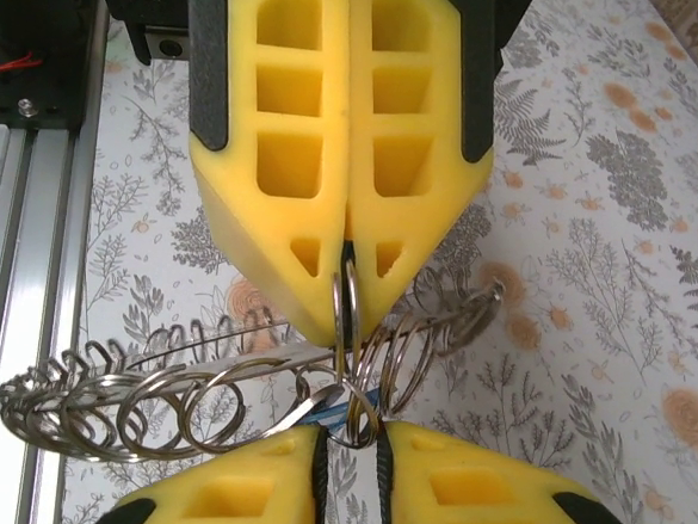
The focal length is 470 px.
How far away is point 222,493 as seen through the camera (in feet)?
0.232

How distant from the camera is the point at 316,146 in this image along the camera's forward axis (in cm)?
7.6

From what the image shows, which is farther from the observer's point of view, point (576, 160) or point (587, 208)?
point (576, 160)

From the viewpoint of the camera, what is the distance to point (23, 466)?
0.839 feet

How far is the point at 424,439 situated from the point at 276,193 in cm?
5.1

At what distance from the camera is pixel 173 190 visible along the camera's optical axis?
360 millimetres

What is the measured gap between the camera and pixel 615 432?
33.4 centimetres

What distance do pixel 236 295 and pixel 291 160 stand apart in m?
0.262

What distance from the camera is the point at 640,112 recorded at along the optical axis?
53.1cm

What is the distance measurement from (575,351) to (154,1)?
14.19 inches

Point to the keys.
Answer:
(75, 401)

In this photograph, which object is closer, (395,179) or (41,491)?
(395,179)

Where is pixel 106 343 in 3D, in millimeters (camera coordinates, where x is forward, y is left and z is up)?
(295, 155, -52)

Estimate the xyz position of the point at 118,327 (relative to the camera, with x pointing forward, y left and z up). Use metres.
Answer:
(0.301, 0.150, -0.043)

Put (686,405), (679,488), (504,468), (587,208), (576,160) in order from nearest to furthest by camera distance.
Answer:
(504,468) < (679,488) < (686,405) < (587,208) < (576,160)

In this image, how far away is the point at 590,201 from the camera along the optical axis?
444 millimetres

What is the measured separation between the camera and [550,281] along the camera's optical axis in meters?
0.388

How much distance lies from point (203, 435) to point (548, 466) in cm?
22.8
